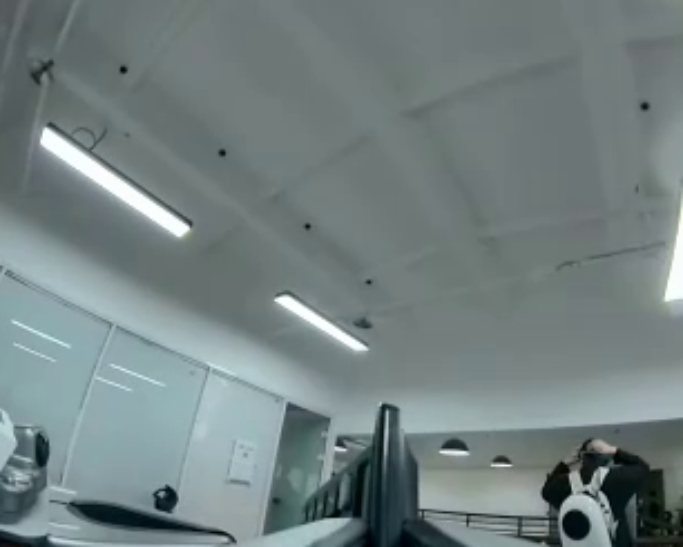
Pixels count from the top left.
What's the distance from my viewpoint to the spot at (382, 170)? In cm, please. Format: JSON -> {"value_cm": 269}
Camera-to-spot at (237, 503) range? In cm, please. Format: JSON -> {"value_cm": 294}
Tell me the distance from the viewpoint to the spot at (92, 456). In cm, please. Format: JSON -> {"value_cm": 221}
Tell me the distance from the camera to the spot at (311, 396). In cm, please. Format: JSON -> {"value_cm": 413}
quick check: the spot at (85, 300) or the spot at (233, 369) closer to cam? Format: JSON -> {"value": "spot at (85, 300)"}
